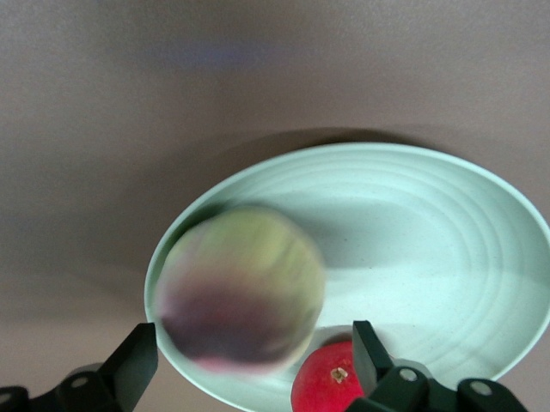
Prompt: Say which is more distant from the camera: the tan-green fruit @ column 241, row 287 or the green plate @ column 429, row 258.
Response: green plate

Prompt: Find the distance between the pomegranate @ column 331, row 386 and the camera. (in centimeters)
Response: 19.1

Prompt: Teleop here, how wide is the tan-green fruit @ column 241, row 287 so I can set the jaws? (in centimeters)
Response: 7.6

